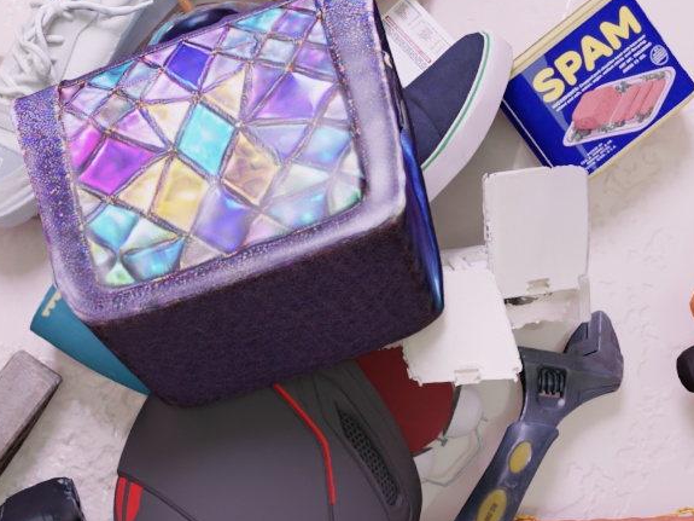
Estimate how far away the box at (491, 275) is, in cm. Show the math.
Opposite edges: (495, 172), (494, 381)
Real size ≈ 12.5 cm
Size in pixels = √((495 - 494)² + (381 - 172)²) = 209 px
Focal length ≈ 1110 px
Depth = focal length × real size / size in pixels = 1110 × 12.5 / 209 = 66.4 cm
